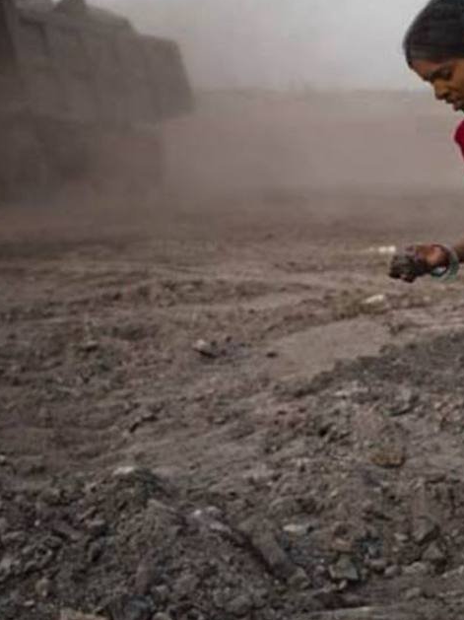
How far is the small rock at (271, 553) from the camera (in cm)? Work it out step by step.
Endpoints: (247, 520), (289, 580)
Actual span ≈ 22.2 cm
Span in pixels = √((289 − 247)² + (580 − 520)²) = 73 px
Focal length ≈ 1200 px
Depth = focal length × actual span ÷ span in pixels = 1200 × 22.2 ÷ 73 = 364.9 cm
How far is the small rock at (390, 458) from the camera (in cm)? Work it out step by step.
Endpoints: (369, 458), (406, 456)
Actual span ≈ 14.0 cm
Span in pixels = √((406 − 369)² + (458 − 456)²) = 37 px
Depth = focal length × actual span ÷ span in pixels = 1200 × 14.0 ÷ 37 = 454.1 cm
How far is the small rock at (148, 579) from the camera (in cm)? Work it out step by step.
Endpoints: (156, 565), (136, 592)
Actual span ≈ 9.3 cm
Span in pixels = √((156 − 136)² + (592 − 565)²) = 34 px
Depth = focal length × actual span ÷ span in pixels = 1200 × 9.3 ÷ 34 = 328.2 cm
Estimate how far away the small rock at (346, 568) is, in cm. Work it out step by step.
Endpoints: (328, 569), (358, 569)
Actual span ≈ 9.1 cm
Span in pixels = 358 − 328 = 30 px
Depth = focal length × actual span ÷ span in pixels = 1200 × 9.1 ÷ 30 = 364.0 cm
